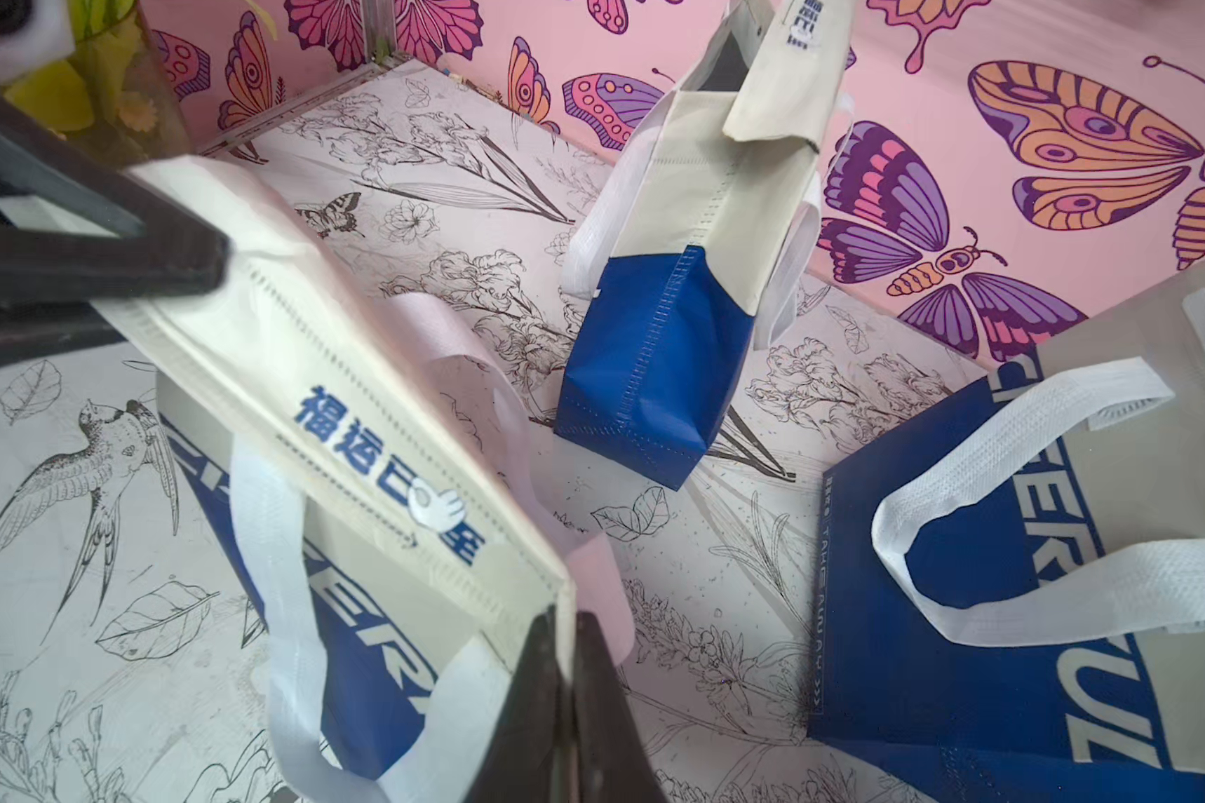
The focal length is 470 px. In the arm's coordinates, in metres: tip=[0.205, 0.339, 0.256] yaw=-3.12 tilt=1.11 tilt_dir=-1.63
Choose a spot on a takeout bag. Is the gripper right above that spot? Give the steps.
Takeout bag: pixel (352, 503)
Going straight down, the gripper lands at: (498, 718)
Gap right in the picture ≈ -0.047 m
Gap up in the picture ≈ 0.026 m
Picture right, in the arm's axes = (cos(yaw), sin(yaw)) = (cos(-3.12), sin(-3.12)) = (-1.000, -0.022)
Picture up, in the arm's axes = (-sin(yaw), cos(yaw)) = (0.022, -1.000)
Move = gap right × picture right + gap up × picture up = -0.047 × (-1.000, -0.022) + 0.026 × (0.022, -1.000) = (0.048, -0.025) m
Target = tip + move = (0.205, 0.339) + (0.048, -0.025) = (0.253, 0.314) m
Distance to move = √(0.048² + (-0.025)²) = 0.054 m
Lined up (within 0.02 m)? 0.054 ≥ 0.02, so no
